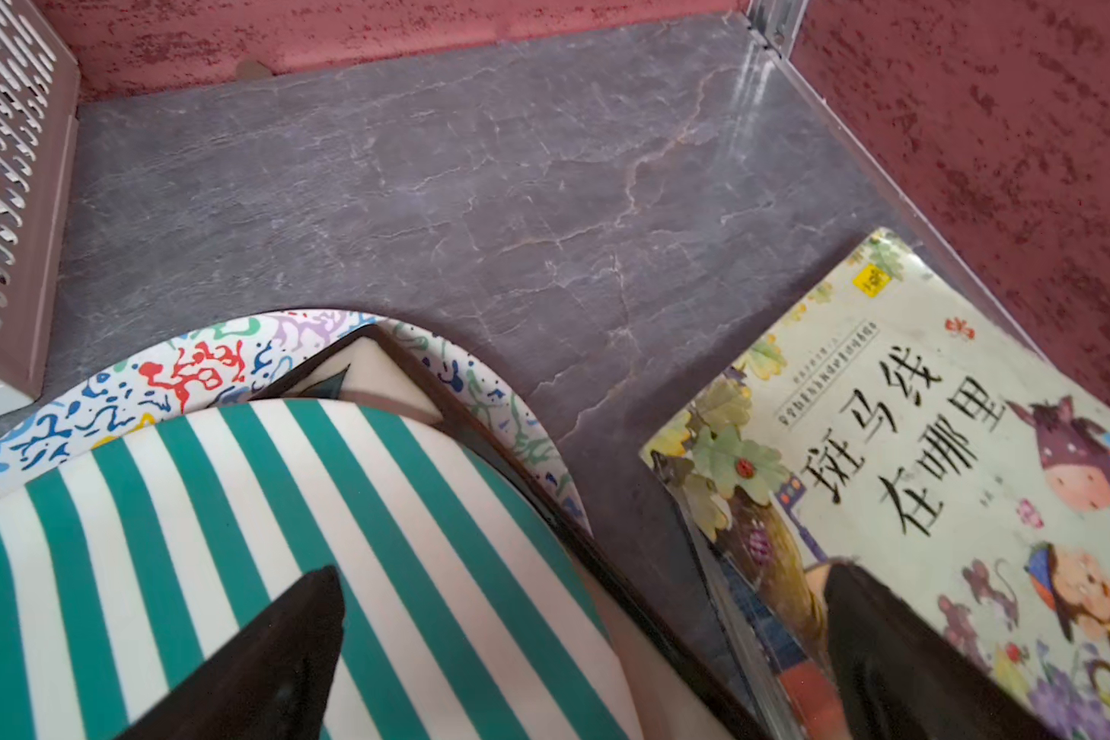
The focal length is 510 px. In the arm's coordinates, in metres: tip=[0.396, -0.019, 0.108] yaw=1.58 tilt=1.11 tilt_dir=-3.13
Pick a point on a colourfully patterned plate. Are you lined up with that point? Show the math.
Colourfully patterned plate: pixel (221, 362)
Spot straight below the gripper: (580, 643)
Gap right in the picture: about -0.157 m
Gap up in the picture: about 0.099 m
Picture right, in the arm's axes = (cos(yaw), sin(yaw)) = (cos(1.58), sin(1.58)) = (-0.009, 1.000)
Picture up, in the arm's axes = (-sin(yaw), cos(yaw)) = (-1.000, -0.009)
Move = gap right * picture right + gap up * picture up = -0.157 * (-0.009, 1.000) + 0.099 * (-1.000, -0.009) = (-0.098, -0.158) m
Target = tip + move = (0.396, -0.019) + (-0.098, -0.158) = (0.298, -0.177) m
Distance to move = sqrt((-0.098)^2 + (-0.158)^2) = 0.186 m
Lined up (within 0.02 m)? 0.186 >= 0.02, so no
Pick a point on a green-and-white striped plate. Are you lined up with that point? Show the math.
Green-and-white striped plate: pixel (44, 623)
Spot straight below the gripper: (580, 643)
Gap right in the picture: about -0.162 m
Gap up in the picture: about 0.004 m
Picture right, in the arm's axes = (cos(yaw), sin(yaw)) = (cos(1.58), sin(1.58)) = (-0.009, 1.000)
Picture up, in the arm's axes = (-sin(yaw), cos(yaw)) = (-1.000, -0.009)
Move = gap right * picture right + gap up * picture up = -0.162 * (-0.009, 1.000) + 0.004 * (-1.000, -0.009) = (-0.003, -0.162) m
Target = tip + move = (0.396, -0.019) + (-0.003, -0.162) = (0.393, -0.181) m
Distance to move = sqrt((-0.003)^2 + (-0.162)^2) = 0.162 m
Lined up (within 0.02 m)? 0.162 >= 0.02, so no
